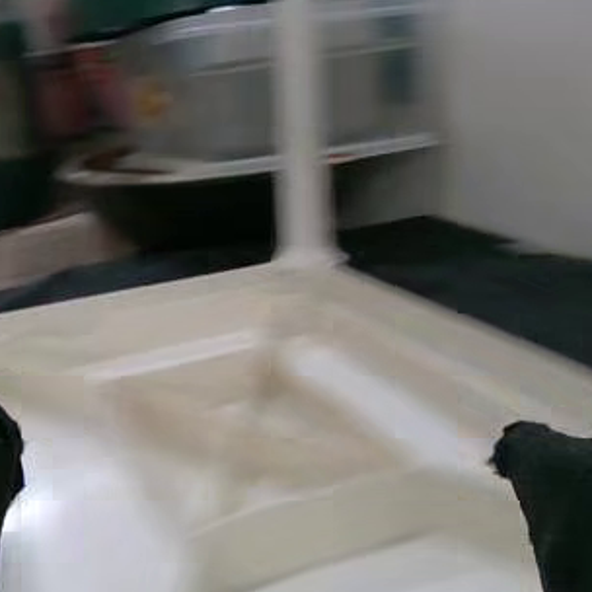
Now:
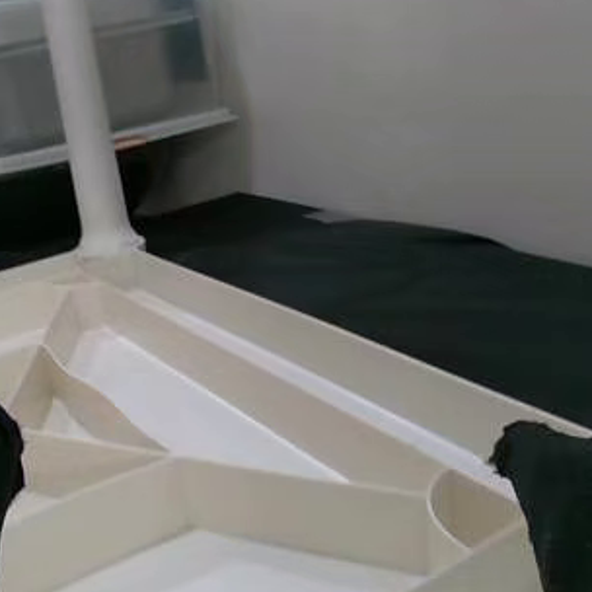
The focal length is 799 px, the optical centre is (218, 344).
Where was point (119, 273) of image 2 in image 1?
[325, 285]
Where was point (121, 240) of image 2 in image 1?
[327, 254]
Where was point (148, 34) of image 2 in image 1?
[362, 58]
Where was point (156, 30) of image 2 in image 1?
[371, 55]
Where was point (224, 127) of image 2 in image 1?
[427, 150]
